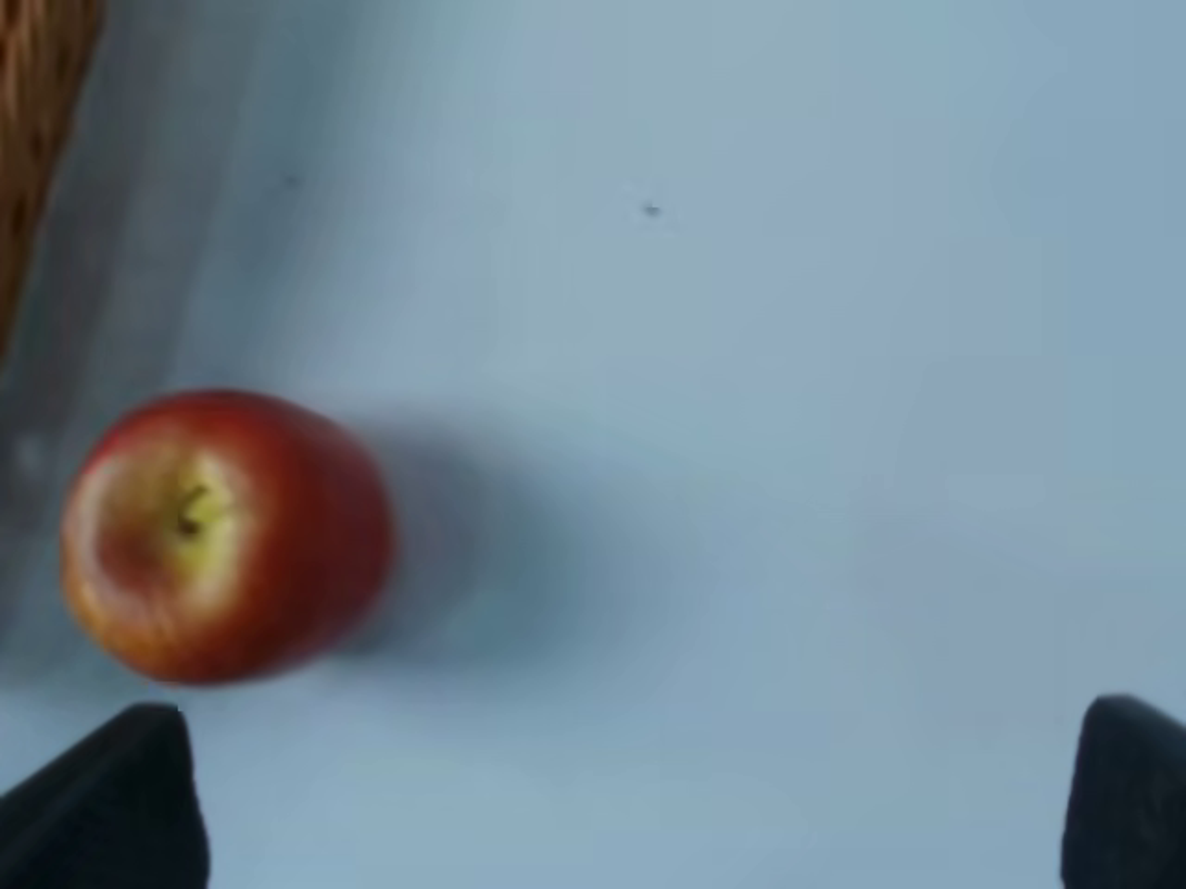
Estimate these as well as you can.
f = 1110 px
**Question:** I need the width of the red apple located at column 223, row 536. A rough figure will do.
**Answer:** 8 cm.

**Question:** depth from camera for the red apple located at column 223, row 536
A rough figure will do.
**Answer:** 27 cm.

